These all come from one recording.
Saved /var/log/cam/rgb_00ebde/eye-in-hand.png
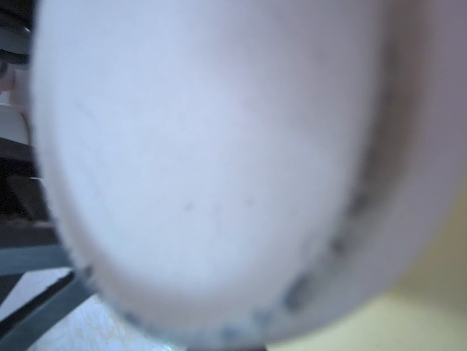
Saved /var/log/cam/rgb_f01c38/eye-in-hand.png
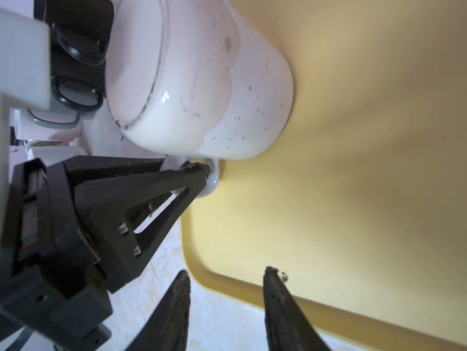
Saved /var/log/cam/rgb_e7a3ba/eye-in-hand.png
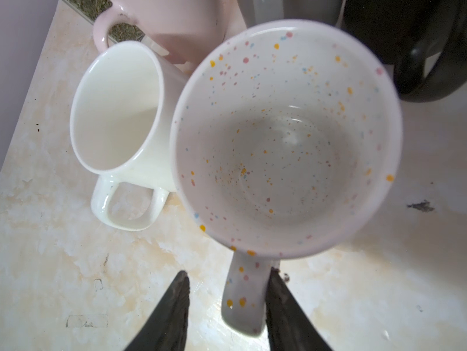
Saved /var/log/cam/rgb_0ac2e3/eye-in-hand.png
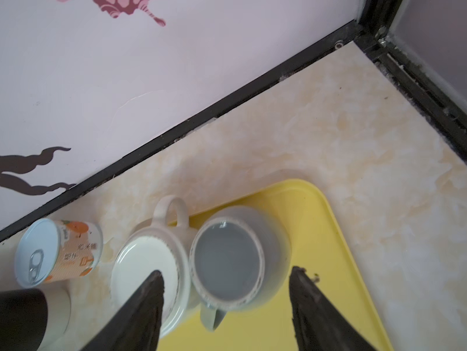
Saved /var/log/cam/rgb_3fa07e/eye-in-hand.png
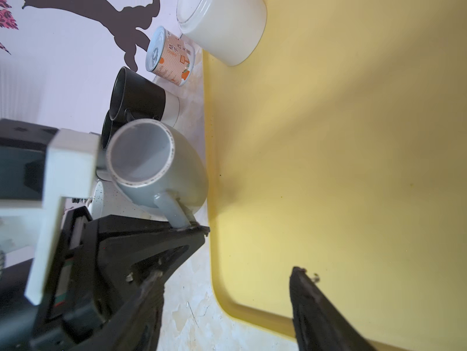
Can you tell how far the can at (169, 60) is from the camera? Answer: 0.325 metres
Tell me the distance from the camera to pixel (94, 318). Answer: 0.111 metres
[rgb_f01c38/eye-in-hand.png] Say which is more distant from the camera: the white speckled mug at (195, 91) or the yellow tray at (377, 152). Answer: the yellow tray
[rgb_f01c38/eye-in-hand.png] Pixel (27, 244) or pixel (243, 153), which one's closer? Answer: pixel (27, 244)
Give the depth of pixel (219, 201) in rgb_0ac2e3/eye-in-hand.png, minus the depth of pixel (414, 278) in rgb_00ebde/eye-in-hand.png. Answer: 0.162 metres
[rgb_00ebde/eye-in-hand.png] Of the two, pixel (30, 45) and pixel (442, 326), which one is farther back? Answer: pixel (30, 45)
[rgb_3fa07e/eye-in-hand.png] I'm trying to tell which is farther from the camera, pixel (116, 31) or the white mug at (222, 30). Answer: pixel (116, 31)
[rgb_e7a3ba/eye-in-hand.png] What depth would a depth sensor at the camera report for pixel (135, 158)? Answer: 0.106 metres
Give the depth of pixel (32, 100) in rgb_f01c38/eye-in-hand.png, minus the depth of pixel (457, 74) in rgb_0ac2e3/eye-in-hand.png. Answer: -0.164 metres
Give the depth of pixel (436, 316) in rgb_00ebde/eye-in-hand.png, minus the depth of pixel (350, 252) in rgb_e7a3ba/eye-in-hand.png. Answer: -0.057 metres
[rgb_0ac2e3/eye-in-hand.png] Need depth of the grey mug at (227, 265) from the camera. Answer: 0.130 metres
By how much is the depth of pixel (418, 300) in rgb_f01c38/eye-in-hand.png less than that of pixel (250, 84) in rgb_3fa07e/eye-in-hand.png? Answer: 0.134 metres
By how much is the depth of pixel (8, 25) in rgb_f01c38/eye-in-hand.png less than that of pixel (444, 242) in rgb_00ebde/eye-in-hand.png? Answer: 0.025 metres
